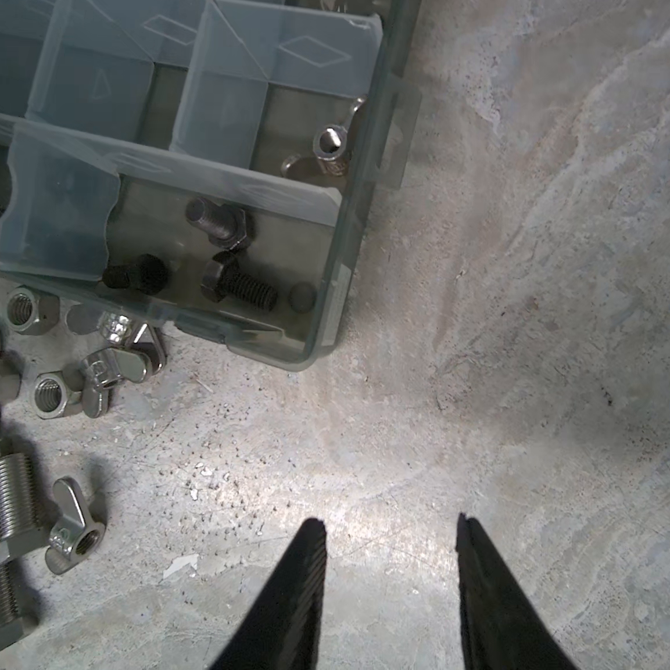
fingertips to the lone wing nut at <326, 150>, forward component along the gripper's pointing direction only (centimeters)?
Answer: roughly 15.8 centimeters
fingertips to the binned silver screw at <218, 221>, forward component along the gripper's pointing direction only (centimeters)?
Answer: roughly 12.5 centimeters
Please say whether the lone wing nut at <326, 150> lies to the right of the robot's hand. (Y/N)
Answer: N
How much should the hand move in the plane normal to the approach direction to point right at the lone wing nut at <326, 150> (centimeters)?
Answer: left: 2.8 centimeters and up: 6.7 centimeters
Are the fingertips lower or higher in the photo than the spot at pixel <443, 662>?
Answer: higher
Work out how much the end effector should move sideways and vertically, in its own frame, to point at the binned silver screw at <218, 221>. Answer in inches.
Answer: left: 3.1 inches and up: 1.6 inches
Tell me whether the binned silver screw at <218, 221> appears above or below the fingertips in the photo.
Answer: above
